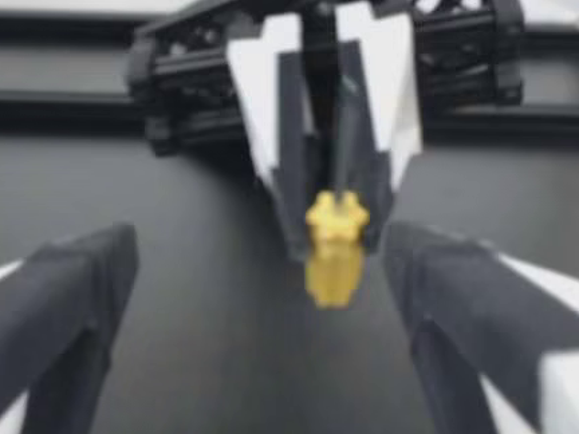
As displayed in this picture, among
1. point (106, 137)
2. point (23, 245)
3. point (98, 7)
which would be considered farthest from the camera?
point (98, 7)

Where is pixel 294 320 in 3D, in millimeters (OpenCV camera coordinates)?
(3, 59, 488)

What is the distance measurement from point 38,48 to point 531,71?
447mm

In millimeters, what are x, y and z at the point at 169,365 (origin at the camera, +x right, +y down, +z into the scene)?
(-64, 79, 457)

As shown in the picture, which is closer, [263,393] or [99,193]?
[263,393]

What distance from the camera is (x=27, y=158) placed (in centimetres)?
62.5

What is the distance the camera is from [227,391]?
1.450 ft

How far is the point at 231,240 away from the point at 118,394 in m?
0.143

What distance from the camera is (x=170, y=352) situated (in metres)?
0.464

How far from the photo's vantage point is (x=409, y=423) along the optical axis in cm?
42.7

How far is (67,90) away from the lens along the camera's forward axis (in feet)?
2.352

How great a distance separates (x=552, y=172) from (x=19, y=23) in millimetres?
509

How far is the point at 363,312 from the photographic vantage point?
0.495m

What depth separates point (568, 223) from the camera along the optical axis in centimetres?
57.3

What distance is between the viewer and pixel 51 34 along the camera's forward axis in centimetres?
80.7

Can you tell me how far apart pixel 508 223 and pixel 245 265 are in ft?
0.587

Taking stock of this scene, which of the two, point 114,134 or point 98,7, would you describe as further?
point 98,7

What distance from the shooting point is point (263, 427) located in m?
0.423

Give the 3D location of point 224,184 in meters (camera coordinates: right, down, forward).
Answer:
(-0.046, -0.023, 0.603)

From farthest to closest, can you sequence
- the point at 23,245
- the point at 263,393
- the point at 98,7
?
1. the point at 98,7
2. the point at 23,245
3. the point at 263,393

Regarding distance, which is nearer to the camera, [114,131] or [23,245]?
[23,245]

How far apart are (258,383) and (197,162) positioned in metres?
0.225

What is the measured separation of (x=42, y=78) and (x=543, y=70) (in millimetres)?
440
